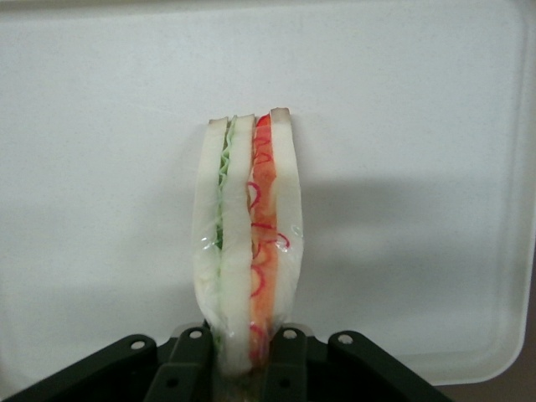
A grasp on the sandwich requires a jaw opening of about 4.6 cm.
